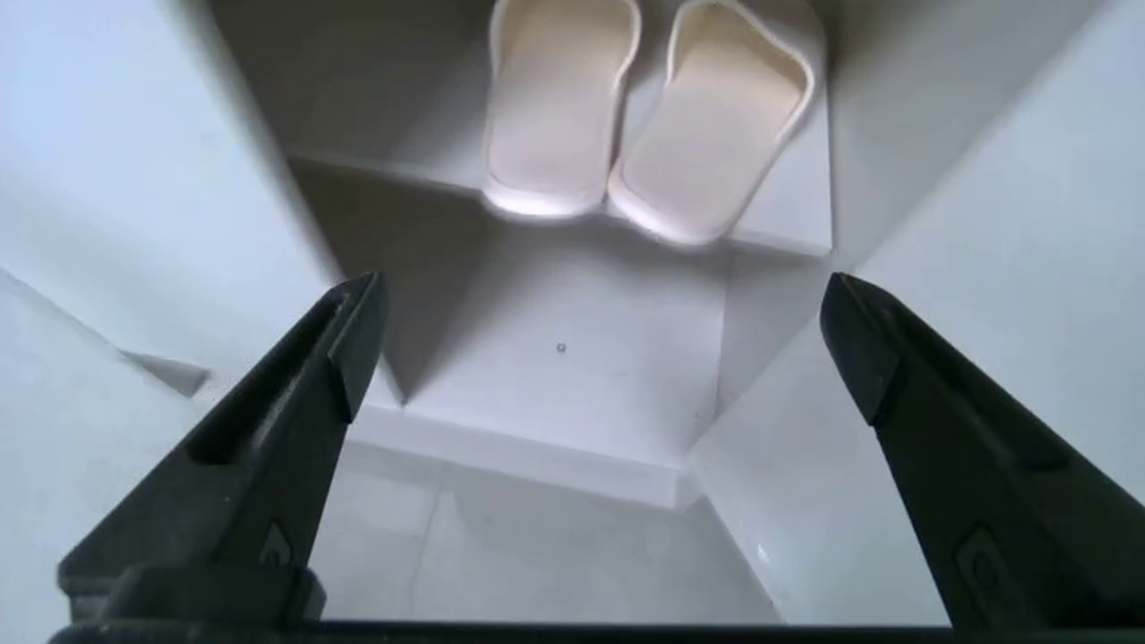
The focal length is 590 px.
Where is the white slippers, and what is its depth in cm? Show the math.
Position in the image: (557, 108)
Edge pixels: (489, 102), (617, 109)
Size in pixels = √((617 − 489)² + (109 − 102)²) = 128 px
Real size ≈ 7.4 cm
Distance = focal length × real size ÷ size in pixels = 590 × 7.4 ÷ 128 = 34.1 cm
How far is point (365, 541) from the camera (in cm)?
57.2
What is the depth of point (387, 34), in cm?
39.1
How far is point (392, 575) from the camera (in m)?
0.559
